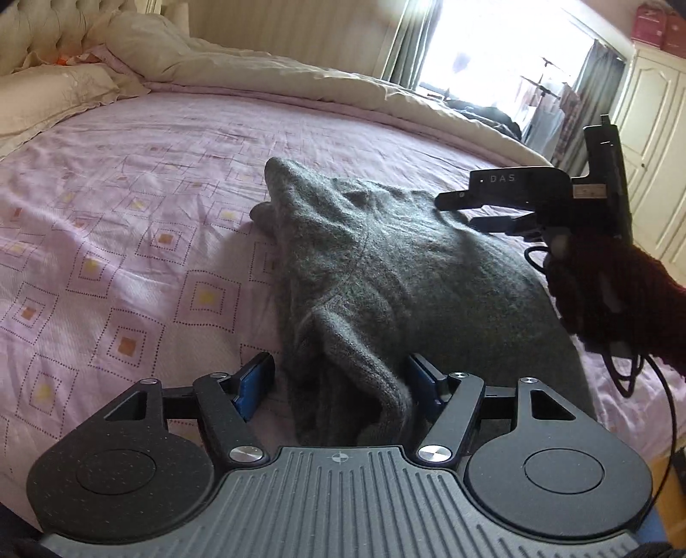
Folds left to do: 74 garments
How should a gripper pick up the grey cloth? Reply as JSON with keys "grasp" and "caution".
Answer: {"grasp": "pinch a raised fold and lift slowly", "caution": "avoid catching the sheet underneath"}
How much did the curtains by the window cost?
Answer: I can't tell what the curtains cost from a photo.
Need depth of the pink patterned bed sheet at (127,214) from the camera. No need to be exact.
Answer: 194 millimetres
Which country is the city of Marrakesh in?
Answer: Marrakesh is in Morocco.
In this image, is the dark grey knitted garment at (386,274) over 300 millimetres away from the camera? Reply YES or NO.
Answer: NO
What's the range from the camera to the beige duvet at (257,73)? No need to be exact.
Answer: 649 millimetres
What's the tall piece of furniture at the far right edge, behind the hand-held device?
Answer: A cream wardrobe or cupboard
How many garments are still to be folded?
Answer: 74 garments
